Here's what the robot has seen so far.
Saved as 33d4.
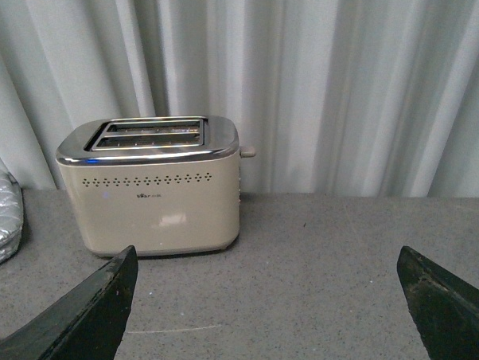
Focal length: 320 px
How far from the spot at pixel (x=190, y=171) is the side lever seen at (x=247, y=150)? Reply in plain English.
The side lever seen at (x=247, y=150) and the spot at pixel (x=190, y=171) sit about 0.134 m from each other.
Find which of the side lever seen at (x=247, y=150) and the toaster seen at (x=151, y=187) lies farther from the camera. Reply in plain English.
Between the toaster seen at (x=151, y=187) and the side lever seen at (x=247, y=150), the one that lies farther from the camera is the side lever.
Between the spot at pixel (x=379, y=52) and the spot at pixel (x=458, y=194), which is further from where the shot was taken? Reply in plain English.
Checking the spot at pixel (x=458, y=194) against the spot at pixel (x=379, y=52), the farther from the camera turns out to be the spot at pixel (x=458, y=194).
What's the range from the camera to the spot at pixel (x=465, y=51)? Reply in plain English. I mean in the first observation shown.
The spot at pixel (x=465, y=51) has a depth from the camera of 0.521 m.
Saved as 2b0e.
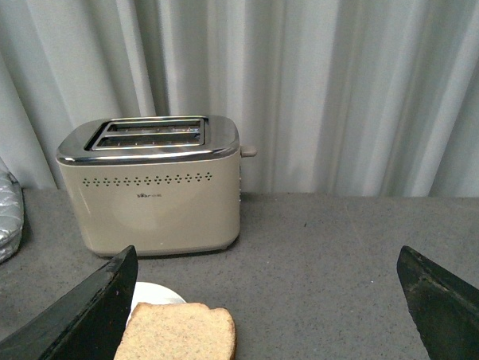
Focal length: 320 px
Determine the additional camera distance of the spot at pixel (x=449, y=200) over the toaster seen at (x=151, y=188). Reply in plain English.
Measured from the camera, the spot at pixel (x=449, y=200) sits behind the toaster seen at (x=151, y=188) by 0.218 m.
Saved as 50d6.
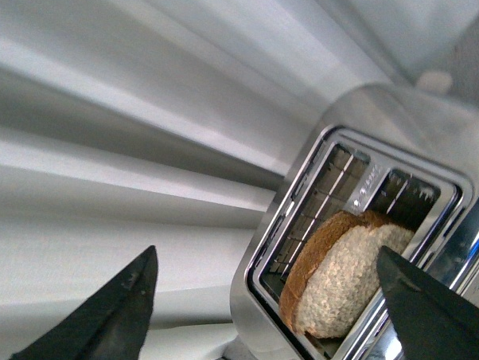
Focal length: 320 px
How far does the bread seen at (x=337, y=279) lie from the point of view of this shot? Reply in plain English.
The picture puts the bread seen at (x=337, y=279) at a depth of 0.207 m.
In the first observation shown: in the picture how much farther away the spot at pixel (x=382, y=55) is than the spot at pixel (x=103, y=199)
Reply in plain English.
The depth offset of the spot at pixel (x=382, y=55) relative to the spot at pixel (x=103, y=199) is 0.121 m.
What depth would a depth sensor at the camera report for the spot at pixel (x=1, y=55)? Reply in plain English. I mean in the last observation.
The camera depth at the spot at pixel (x=1, y=55) is 0.220 m.
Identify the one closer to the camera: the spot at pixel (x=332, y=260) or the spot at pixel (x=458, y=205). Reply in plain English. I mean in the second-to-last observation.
In the comparison between the spot at pixel (x=332, y=260) and the spot at pixel (x=458, y=205), the closer to the camera is the spot at pixel (x=332, y=260).
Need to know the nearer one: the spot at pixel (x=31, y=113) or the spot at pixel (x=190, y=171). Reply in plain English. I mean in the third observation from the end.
Between the spot at pixel (x=31, y=113) and the spot at pixel (x=190, y=171), the one that comes first in depth is the spot at pixel (x=190, y=171).
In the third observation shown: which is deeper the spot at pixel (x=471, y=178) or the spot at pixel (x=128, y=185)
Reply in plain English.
Between the spot at pixel (x=471, y=178) and the spot at pixel (x=128, y=185), the object deeper in the scene is the spot at pixel (x=128, y=185).
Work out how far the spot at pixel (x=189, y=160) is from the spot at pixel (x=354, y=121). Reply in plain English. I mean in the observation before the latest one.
The actual distance between the spot at pixel (x=189, y=160) and the spot at pixel (x=354, y=121) is close to 0.371 m.
